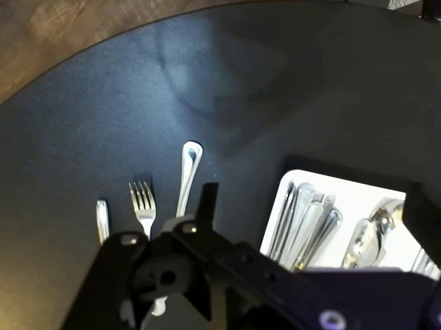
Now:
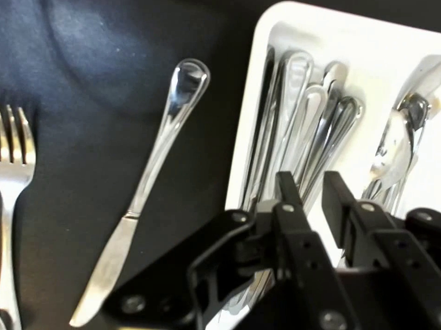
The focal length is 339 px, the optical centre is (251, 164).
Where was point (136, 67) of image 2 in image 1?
[223, 180]
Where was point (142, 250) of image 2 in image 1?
hidden
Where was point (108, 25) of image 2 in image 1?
[214, 160]
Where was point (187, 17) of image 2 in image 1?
[252, 160]
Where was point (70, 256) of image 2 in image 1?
hidden
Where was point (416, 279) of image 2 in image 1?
on the gripper
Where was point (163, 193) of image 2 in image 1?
hidden
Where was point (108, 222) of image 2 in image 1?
hidden
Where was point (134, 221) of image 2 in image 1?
hidden
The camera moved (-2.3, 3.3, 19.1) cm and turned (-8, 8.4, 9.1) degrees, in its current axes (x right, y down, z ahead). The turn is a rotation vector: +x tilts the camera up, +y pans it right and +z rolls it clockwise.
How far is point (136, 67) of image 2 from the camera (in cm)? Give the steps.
In image 1: (223, 180)
Lens distortion: small
With the camera's turn undone = (223, 180) rotated by (8, -8.4, -9.1) degrees = (171, 141)
Parallax in y = 141 - 67 = 74 px
Pixels from centre = 141 - 164 = -23 px
Depth = (focal length * move down - pixels from centre * move ahead) / parallax = (339 * 3.3 - (-23) * 19.1) / 74 = (1118.7 - (-439.3)) / 74 = 1558 / 74 = 21.1 cm
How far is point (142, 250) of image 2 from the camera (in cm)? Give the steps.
In image 1: hidden, so can't triangulate
Estimated depth: about 26.3 cm
